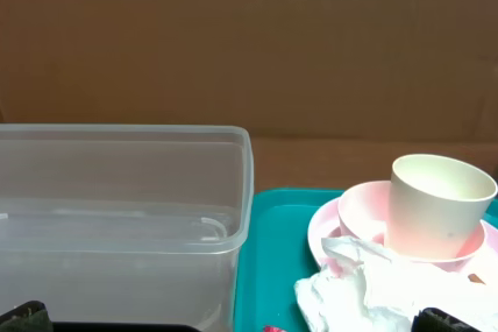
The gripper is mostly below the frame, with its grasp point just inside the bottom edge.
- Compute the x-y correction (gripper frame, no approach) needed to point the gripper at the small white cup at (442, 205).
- Right 154 mm; down 61 mm
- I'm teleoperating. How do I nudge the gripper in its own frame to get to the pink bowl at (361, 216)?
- Right 130 mm; down 123 mm; forward 265 mm
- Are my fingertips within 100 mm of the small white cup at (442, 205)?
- No
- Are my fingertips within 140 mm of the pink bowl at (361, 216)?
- No
